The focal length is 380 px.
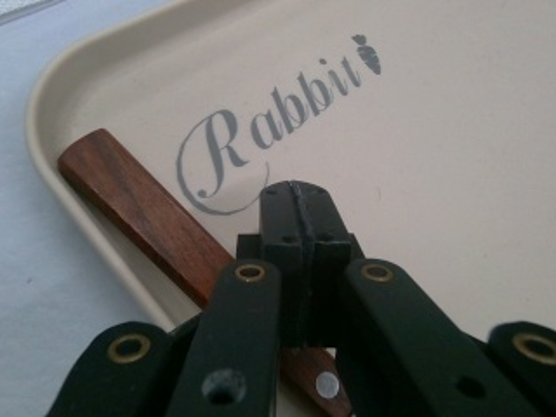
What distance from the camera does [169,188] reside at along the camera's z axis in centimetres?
11.0

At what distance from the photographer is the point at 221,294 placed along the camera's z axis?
6.6 cm

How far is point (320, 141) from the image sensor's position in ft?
0.43

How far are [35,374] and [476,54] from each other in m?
0.20

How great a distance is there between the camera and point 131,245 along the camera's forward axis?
10.0 cm

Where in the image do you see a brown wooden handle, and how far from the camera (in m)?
(145, 209), 0.096 m

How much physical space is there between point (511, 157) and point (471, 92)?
1.23 inches

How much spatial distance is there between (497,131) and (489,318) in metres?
0.08

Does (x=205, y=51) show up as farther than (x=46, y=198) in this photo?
Yes

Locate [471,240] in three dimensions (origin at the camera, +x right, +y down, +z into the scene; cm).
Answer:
(6.7, 1.1, 13.5)

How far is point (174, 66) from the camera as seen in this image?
4.96 inches

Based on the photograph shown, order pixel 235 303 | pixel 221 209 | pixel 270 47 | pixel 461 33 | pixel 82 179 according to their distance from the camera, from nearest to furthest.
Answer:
pixel 235 303
pixel 82 179
pixel 221 209
pixel 270 47
pixel 461 33

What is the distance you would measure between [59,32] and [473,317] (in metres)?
0.17

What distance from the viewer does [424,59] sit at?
0.532ft

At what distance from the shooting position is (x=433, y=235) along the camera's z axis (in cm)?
13.1

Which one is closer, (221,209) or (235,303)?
(235,303)

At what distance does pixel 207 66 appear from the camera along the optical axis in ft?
0.43

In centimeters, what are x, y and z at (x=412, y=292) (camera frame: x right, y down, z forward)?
(2.4, 1.5, 6.9)
